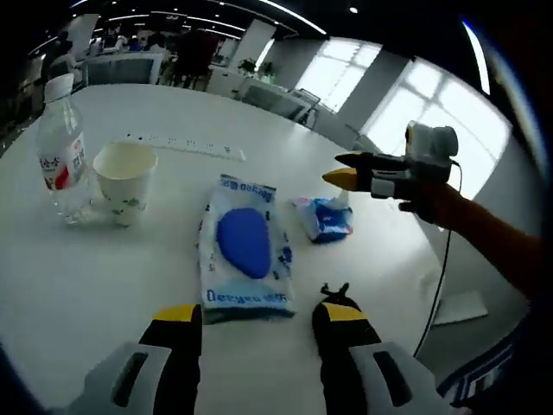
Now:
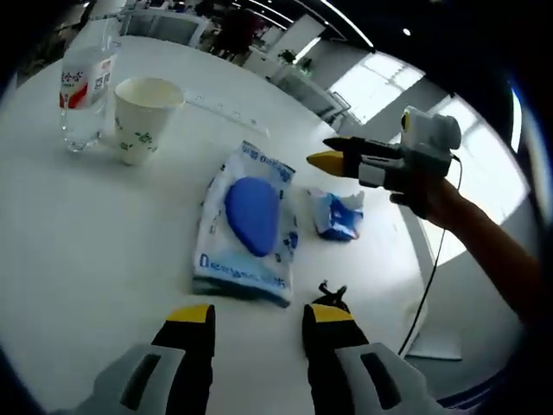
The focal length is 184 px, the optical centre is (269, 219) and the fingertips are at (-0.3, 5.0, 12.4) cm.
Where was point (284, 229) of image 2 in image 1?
[277, 247]
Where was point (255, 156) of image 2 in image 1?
[235, 186]
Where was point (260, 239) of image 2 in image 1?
[256, 263]
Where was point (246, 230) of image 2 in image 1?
[242, 258]
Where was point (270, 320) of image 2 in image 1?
[278, 330]
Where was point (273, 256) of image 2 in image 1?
[271, 275]
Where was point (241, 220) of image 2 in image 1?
[235, 251]
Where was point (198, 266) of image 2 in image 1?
[206, 301]
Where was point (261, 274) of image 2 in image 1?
[263, 295]
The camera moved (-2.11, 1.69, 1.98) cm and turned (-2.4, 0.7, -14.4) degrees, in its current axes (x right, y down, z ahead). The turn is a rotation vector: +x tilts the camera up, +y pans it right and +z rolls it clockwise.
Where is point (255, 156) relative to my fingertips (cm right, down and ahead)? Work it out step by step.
Same point in image 1: (235, 186)
Lens distortion: too large to triangulate
Depth by eye ≈ 25.9 cm
Right of the camera ≈ -2.0 cm
Down from the camera ≈ -9.3 cm
From the fingertips = (right, down, depth) − fingertips = (-2.0, -9.3, 25.9) − (-0.3, 5.0, 12.4) = (-1.7, -14.3, 13.5) cm
If I closed now, would that point be between the fingertips? no
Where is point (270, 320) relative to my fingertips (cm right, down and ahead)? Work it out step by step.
Same point in image 1: (278, 330)
Lens distortion: too large to triangulate
Depth by eye ≈ 17.4 cm
Right of the camera ≈ 0.1 cm
Down from the camera ≈ 10.7 cm
From the fingertips = (right, down, depth) − fingertips = (0.1, 10.7, 17.4) − (-0.3, 5.0, 12.4) = (0.4, 5.7, 5.0) cm
If I closed now, would that point be between the fingertips? no
